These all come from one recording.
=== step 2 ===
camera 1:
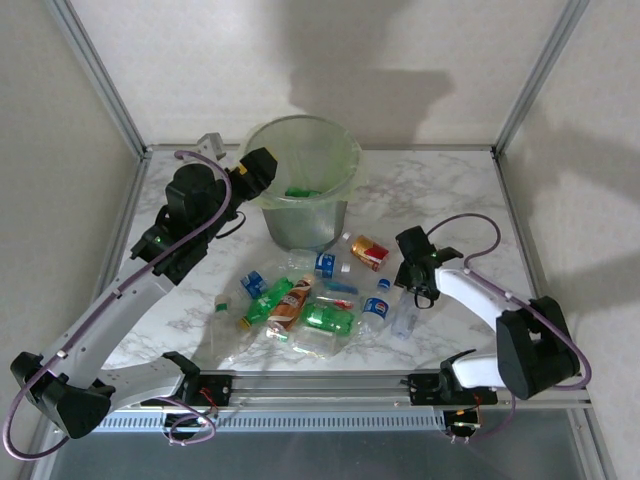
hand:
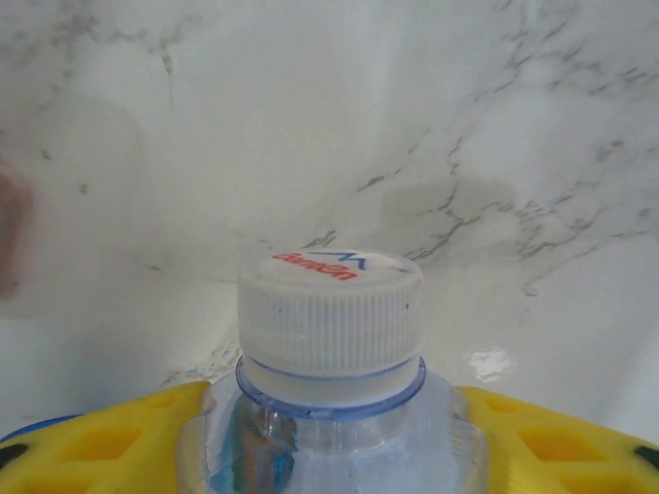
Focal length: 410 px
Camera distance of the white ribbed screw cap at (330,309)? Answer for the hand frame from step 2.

7 cm

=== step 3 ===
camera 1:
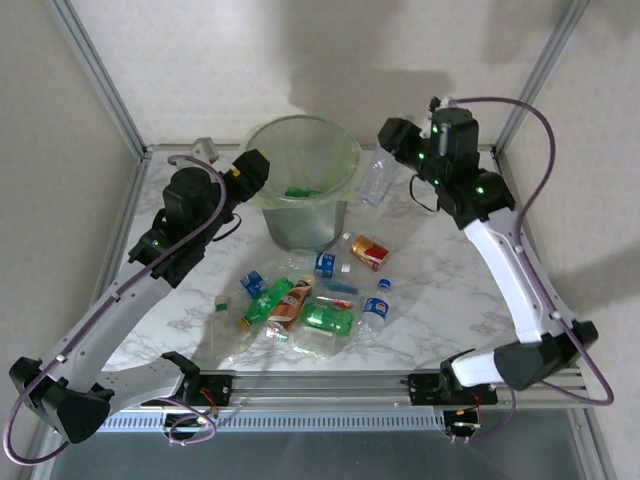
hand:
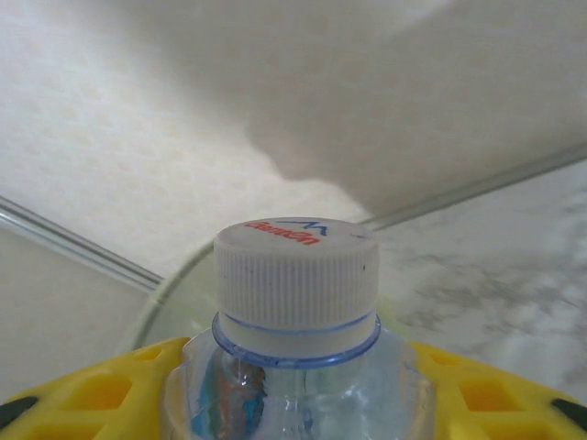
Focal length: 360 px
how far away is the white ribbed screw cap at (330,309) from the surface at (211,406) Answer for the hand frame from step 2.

4 cm

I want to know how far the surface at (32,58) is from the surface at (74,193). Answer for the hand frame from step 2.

4 cm

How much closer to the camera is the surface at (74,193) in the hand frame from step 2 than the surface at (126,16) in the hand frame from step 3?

27 cm

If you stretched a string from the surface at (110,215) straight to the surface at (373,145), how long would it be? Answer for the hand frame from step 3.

52 cm

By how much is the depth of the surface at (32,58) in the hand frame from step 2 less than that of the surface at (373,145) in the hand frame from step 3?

40 cm

